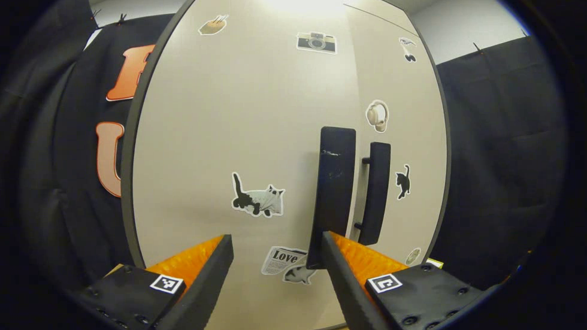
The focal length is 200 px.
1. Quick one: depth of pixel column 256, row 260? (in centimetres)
~20.3 centimetres
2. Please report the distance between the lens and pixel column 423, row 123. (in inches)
~10.5 inches
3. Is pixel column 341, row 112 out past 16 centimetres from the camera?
yes
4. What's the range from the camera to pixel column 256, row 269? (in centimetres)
~20.3 centimetres
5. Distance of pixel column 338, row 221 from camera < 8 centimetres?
no
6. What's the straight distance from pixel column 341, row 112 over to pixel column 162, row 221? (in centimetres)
~26.2 centimetres
